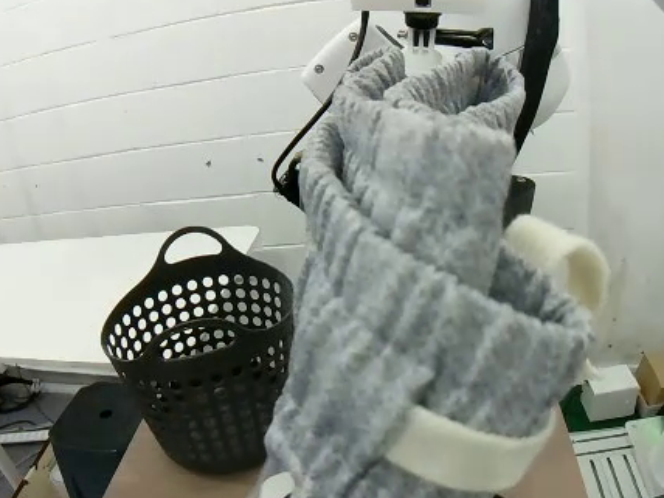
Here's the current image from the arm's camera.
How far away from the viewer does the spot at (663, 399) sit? 1.46 metres or so.
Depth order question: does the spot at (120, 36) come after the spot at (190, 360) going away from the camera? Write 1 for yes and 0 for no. 1
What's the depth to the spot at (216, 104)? Maybe 1.72 metres.
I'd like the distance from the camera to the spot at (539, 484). Roughly 0.59 metres from the viewpoint.
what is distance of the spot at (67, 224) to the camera It's roughly 1.91 metres from the lens.
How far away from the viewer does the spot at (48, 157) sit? 1.81 metres.
